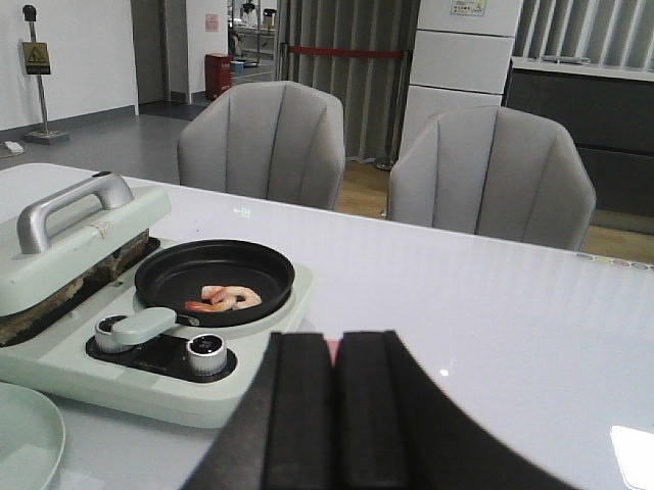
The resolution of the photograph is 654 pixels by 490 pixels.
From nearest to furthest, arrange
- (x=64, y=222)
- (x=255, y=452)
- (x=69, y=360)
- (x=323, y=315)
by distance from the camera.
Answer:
1. (x=255, y=452)
2. (x=69, y=360)
3. (x=64, y=222)
4. (x=323, y=315)

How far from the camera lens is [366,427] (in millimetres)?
82

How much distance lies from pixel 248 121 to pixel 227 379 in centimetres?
112.0

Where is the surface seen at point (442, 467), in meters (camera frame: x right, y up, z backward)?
(0.016, -0.031, -0.067)

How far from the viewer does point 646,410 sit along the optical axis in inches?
19.78

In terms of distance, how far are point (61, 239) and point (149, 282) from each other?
0.338 ft

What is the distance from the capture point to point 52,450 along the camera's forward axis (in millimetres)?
393

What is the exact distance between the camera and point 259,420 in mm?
80

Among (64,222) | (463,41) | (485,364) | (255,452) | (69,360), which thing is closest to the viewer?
(255,452)

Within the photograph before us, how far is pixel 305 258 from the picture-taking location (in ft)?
2.492

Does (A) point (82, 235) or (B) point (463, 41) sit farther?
(B) point (463, 41)

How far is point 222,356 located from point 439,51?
3027 mm

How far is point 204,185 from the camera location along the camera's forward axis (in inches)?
56.46

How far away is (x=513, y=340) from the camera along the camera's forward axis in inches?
23.64

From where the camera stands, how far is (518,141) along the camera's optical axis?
126.3 cm

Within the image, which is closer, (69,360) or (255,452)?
(255,452)

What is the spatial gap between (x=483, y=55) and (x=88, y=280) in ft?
9.663

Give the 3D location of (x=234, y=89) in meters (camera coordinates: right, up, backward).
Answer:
(-0.257, 0.412, -1.443)

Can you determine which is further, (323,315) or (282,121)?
(282,121)

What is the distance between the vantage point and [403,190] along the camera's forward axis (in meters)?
1.250

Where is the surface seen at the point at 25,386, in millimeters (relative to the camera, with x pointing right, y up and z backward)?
(-255, -130, -432)

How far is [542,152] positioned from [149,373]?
110.8 cm

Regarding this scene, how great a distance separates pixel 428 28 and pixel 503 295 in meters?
2.728
